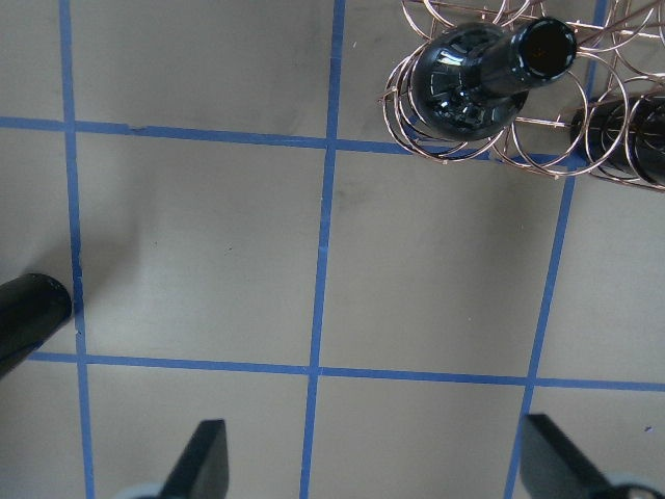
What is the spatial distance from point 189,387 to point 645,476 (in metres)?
0.540

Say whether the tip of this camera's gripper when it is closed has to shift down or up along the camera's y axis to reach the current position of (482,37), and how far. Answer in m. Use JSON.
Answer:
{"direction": "up", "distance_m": 0.178}

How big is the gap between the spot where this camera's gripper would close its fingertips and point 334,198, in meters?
0.330

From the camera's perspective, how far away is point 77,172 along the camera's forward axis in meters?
0.458

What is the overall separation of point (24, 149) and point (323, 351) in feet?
1.156

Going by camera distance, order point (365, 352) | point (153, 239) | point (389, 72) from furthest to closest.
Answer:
point (365, 352) > point (153, 239) > point (389, 72)

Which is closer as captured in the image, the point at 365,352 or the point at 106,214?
the point at 106,214

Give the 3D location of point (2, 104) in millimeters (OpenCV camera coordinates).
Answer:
(-311, -131, 441)

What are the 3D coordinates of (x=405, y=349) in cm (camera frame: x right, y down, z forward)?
(7.2, 11.1, 51.4)

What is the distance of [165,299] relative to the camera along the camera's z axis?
49.2 centimetres

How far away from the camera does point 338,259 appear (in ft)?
1.597

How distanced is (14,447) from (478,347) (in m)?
0.523

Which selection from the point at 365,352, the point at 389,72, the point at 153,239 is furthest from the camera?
the point at 365,352

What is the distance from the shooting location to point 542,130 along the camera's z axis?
46.2 centimetres

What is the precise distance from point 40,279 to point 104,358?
0.105 metres

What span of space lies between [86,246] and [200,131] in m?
0.163

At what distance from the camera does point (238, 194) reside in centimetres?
46.8

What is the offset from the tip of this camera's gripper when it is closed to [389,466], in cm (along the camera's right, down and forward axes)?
(4.7, 19.2, 38.9)

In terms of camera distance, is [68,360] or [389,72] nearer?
[389,72]

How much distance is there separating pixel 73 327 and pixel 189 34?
0.316m

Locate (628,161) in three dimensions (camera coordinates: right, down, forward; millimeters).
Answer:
(218, -64, 360)

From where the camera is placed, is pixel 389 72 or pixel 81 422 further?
pixel 81 422

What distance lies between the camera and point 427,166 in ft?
1.531

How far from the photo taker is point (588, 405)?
0.537m

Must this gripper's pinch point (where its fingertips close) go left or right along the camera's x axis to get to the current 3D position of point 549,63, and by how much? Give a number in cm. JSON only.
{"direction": "right", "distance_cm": 7.9}

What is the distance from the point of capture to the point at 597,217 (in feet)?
1.589

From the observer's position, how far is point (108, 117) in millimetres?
447
